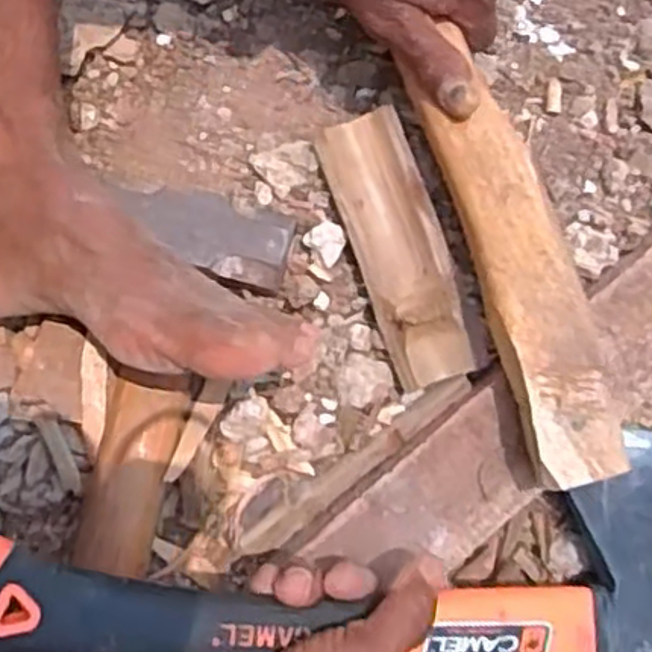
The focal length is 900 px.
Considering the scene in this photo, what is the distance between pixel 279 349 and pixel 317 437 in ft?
0.401

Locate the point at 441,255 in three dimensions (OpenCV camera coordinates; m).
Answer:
(0.062, -0.038, 0.485)

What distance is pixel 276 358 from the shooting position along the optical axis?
0.386 meters

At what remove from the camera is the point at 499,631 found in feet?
1.393

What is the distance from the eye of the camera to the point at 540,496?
0.483m

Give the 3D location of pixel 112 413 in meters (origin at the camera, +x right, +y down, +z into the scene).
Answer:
(-0.111, 0.045, 0.472)

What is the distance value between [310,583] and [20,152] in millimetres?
240

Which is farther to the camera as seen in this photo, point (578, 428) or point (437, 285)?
point (437, 285)

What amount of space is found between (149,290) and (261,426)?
0.128m

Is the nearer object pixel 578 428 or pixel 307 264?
pixel 578 428

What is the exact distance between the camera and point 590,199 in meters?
0.504

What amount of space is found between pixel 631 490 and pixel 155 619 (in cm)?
24.1

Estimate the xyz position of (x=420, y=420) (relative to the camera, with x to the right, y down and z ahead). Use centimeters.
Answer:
(5.0, 5.0, 48.9)

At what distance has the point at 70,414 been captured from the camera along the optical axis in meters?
0.490

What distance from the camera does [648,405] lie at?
496 mm

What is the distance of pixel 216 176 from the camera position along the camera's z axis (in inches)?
20.66

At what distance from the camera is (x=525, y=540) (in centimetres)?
48.4

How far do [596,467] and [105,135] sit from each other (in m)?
0.328

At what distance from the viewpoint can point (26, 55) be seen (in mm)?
420

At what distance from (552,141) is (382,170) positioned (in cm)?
10.2

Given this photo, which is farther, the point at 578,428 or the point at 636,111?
the point at 636,111
